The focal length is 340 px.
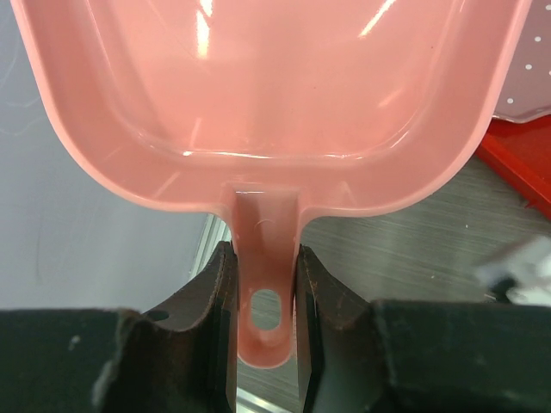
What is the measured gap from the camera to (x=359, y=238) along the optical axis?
435 millimetres

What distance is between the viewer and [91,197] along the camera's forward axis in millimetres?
341

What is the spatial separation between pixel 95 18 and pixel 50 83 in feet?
0.098

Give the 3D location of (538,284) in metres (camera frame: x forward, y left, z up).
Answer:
(0.156, -0.122, -0.035)

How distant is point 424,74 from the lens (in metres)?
0.116

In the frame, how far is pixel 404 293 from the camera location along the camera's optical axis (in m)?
0.410

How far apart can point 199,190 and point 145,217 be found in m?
0.329

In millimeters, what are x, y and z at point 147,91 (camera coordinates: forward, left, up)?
(125, 48, 44)

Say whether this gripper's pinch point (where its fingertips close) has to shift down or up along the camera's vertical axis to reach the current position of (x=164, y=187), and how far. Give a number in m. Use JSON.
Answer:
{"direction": "up", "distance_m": 0.026}

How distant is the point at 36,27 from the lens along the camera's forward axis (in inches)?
3.89

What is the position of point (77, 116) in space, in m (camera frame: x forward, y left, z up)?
(0.113, 0.067, 0.031)

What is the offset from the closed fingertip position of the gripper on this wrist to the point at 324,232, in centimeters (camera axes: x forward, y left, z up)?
(30.1, -6.7, -1.4)

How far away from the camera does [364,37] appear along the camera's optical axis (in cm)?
11.2

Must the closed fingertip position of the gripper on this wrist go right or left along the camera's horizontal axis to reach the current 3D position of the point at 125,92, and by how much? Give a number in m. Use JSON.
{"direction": "left", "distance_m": 0.053}

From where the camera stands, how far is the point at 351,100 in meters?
0.122

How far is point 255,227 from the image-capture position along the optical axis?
126 millimetres

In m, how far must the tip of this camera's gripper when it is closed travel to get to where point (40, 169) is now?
0.246

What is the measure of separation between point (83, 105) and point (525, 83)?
0.465 metres

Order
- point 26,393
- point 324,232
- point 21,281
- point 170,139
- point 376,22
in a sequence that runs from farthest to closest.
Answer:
1. point 324,232
2. point 21,281
3. point 170,139
4. point 376,22
5. point 26,393

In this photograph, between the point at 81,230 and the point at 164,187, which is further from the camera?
the point at 81,230

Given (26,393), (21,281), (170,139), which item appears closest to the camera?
(26,393)

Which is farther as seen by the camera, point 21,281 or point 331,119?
point 21,281

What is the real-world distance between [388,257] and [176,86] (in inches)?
14.26

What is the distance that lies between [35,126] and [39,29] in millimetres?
214

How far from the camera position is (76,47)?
113 millimetres
